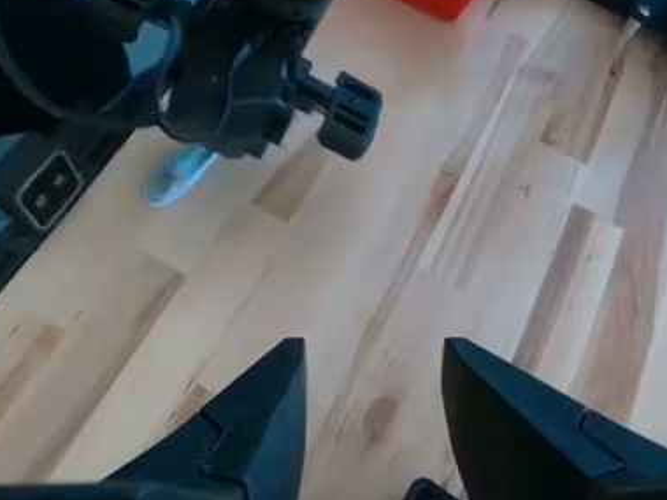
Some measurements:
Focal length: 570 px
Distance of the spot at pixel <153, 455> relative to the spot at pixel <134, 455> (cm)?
I'd say 30.8 centimeters.
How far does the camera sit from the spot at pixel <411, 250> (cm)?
It's roughly 41.5 centimeters from the lens.
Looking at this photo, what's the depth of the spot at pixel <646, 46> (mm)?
Roughly 530 millimeters.
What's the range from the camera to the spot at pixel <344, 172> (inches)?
That's 17.1 inches.
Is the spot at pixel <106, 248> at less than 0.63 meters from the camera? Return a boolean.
true
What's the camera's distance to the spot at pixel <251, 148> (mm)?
315 millimeters, roughly.
